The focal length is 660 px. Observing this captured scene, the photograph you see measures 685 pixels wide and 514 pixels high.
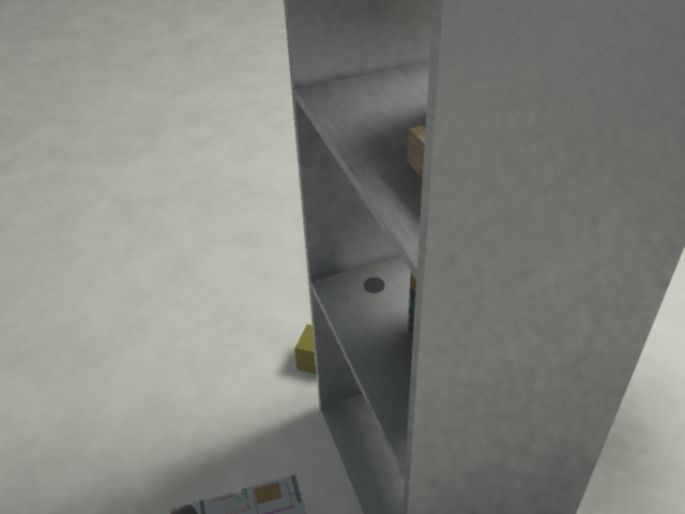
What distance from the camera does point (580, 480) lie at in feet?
1.971

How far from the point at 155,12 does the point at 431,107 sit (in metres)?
1.707

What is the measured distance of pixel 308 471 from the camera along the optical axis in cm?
74.4

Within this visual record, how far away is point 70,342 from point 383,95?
0.610 meters

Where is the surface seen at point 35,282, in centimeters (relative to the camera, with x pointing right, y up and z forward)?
(-46.0, -3.8, 99.5)

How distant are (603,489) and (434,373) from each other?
41.9 centimetres

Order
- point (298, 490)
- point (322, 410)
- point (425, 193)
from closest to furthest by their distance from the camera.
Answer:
1. point (425, 193)
2. point (298, 490)
3. point (322, 410)

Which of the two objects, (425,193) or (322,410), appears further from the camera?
(322,410)

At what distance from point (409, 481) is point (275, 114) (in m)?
0.998

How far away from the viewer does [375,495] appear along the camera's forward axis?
2.335 ft

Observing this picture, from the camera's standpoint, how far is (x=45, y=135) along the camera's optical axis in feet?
4.329

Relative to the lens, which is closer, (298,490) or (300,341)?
(298,490)

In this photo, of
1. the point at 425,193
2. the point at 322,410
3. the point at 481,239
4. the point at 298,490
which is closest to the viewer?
the point at 425,193

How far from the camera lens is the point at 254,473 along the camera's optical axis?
74.4 cm

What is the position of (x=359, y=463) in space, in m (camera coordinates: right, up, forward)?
(0.019, -0.230, 0.741)

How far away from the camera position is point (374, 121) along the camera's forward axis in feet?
1.581

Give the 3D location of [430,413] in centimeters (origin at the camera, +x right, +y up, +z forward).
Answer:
(5.9, -10.4, 44.1)

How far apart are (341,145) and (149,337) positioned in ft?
1.802

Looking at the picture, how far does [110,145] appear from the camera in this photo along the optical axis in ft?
4.214

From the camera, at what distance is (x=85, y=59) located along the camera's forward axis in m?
1.582

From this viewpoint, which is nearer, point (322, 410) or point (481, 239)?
point (481, 239)

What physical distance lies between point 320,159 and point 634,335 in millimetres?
286

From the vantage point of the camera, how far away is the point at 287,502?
2.070 feet
